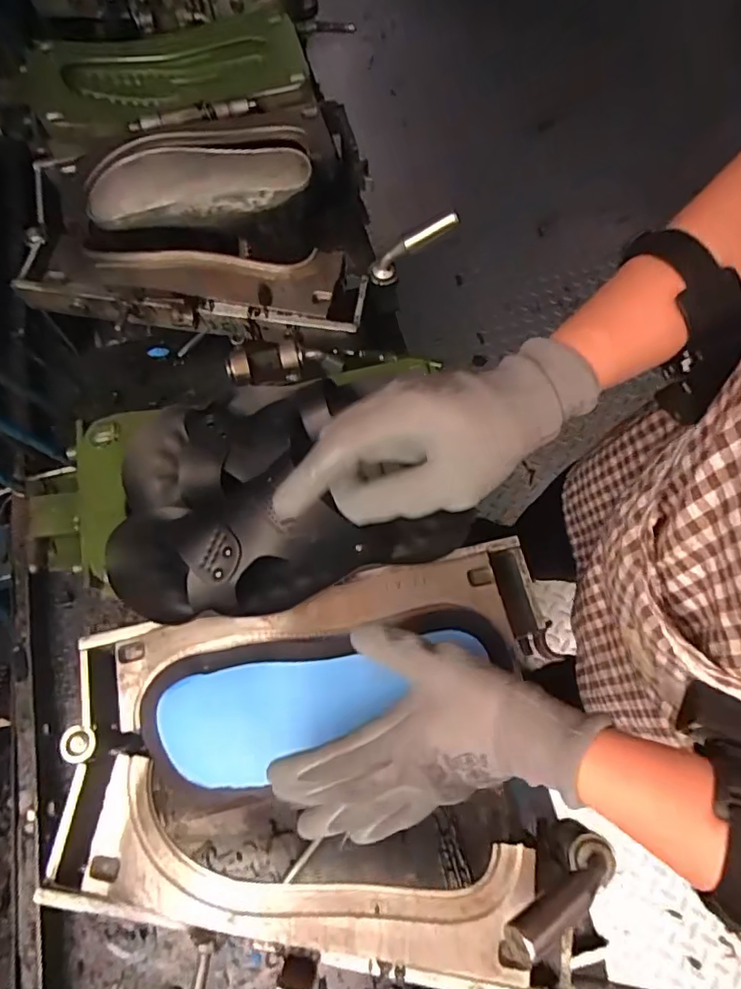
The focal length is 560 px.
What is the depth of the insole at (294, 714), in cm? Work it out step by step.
Opposite edges: (160, 745), (406, 693)
Physical span: about 19.4 cm
Apparent span = sqrt((406 - 160)^2 + (745 - 693)^2) = 251 px
Distance from the camera = focal length * physical span / apparent span = 560 * 19.4 / 251 = 43.3 cm
